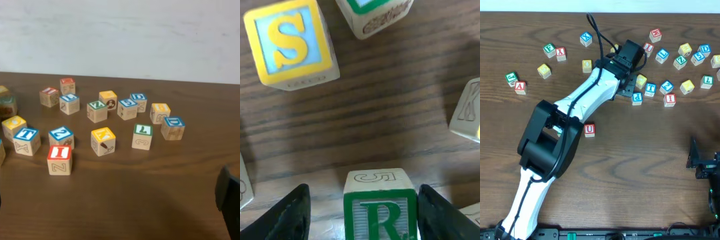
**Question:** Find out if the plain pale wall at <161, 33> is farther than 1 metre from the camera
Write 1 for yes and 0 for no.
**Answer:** 0

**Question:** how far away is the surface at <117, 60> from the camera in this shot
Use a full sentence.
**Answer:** Looking through the camera, the surface at <117, 60> is about 0.59 metres away.

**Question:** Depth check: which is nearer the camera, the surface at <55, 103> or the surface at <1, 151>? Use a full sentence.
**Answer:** Checking the surface at <55, 103> against the surface at <1, 151>, the one with less depth is the surface at <1, 151>.

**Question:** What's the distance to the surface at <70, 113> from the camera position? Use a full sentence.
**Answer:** The distance between the lens and the surface at <70, 113> is 0.43 metres.

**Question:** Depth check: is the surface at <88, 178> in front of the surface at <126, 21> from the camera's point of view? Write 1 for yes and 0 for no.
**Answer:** 1

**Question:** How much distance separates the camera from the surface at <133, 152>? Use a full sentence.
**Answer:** The z-distance from the camera to the surface at <133, 152> is 0.35 metres.

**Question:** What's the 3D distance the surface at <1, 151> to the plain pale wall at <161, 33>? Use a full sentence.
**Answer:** The Euclidean distance from the surface at <1, 151> to the plain pale wall at <161, 33> measures 0.46 metres.

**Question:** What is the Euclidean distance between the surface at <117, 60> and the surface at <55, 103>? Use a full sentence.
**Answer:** The Euclidean distance from the surface at <117, 60> to the surface at <55, 103> measures 0.23 metres.

